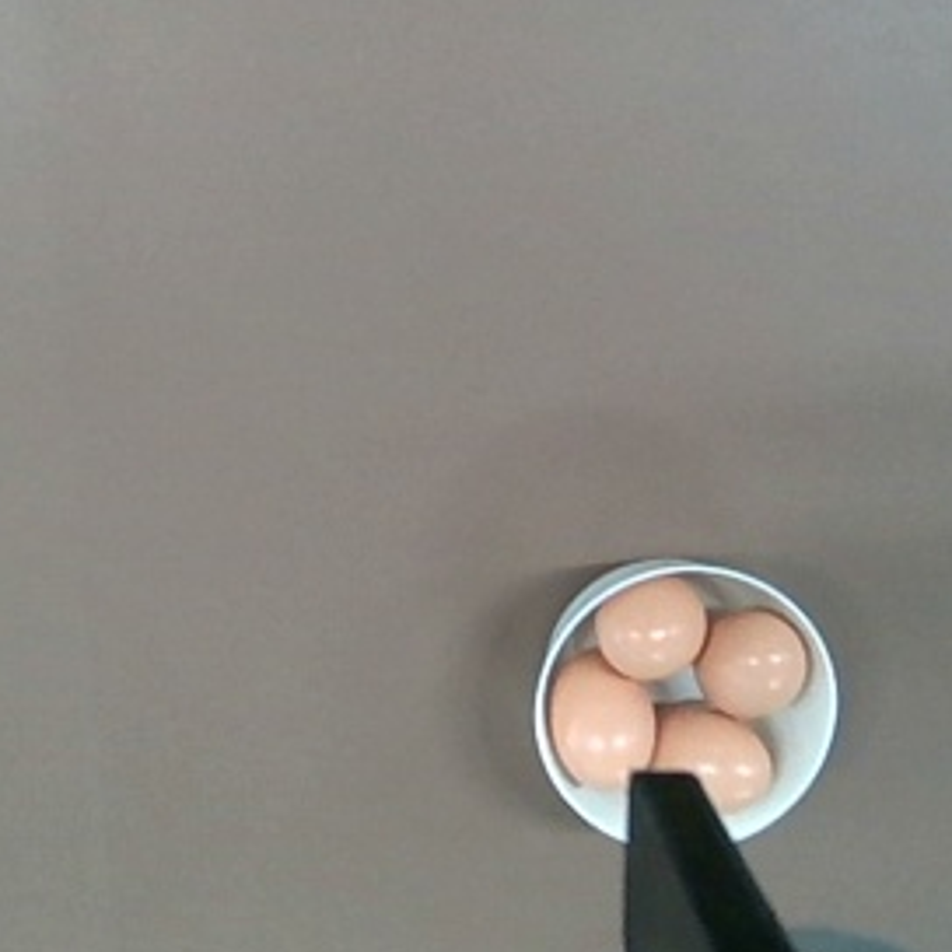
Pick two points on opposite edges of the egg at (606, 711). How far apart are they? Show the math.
True size ≈ 4.2 cm
Endpoints: (566, 768), (629, 680)
Size in the image = sqrt((629 - 566)^2 + (768 - 680)^2) = 108 px
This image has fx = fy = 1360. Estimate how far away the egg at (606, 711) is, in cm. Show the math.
Distance = focal length * true size / size in the image = 1360 * 4.2 / 108 = 52.9 cm
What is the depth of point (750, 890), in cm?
12.2
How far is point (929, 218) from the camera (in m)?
0.546
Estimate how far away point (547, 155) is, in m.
0.544
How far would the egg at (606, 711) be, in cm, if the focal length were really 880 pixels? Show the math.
Distance = focal length * true size / size in the image = 880 * 4.2 / 108 = 34.2 cm
